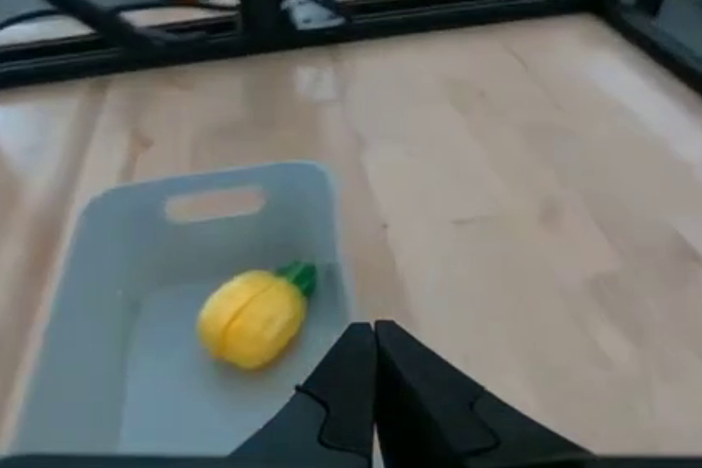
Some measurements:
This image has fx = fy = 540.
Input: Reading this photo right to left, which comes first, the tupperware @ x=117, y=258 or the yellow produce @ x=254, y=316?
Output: The yellow produce
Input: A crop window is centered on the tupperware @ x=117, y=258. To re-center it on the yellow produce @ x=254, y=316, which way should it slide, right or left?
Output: Right
